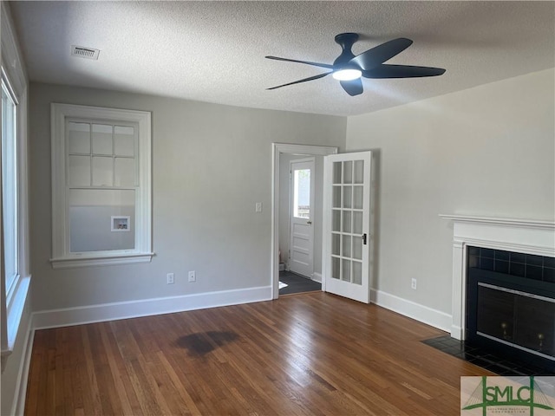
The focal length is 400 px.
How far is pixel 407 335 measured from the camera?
4.01 metres

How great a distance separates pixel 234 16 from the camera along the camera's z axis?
237 centimetres

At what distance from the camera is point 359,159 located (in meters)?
5.08

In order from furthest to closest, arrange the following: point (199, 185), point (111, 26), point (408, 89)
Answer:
point (199, 185), point (408, 89), point (111, 26)

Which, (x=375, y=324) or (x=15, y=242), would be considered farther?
(x=375, y=324)

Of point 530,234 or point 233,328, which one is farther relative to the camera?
point 233,328

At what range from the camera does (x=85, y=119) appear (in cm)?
420

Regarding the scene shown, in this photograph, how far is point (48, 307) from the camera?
13.3 ft

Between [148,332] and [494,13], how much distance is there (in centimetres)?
385

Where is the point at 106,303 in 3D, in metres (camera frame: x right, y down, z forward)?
(-1.84, 1.03, 4.31)

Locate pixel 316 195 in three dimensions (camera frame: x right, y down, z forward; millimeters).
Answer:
(633, -202, 6434)

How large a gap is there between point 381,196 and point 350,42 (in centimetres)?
272

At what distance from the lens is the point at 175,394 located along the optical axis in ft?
9.23

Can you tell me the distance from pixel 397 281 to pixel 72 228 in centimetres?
371

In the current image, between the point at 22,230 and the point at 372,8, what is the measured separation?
10.7 ft

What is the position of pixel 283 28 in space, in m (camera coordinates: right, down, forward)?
(0.04, -1.14, 2.54)

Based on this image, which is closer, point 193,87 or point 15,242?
point 15,242

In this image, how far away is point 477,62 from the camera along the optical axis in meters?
3.14

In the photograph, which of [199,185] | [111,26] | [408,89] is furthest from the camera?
[199,185]

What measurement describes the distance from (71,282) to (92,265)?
0.25 metres

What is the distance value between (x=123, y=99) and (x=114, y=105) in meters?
0.12

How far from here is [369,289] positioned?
511 cm

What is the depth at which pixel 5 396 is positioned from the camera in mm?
2086
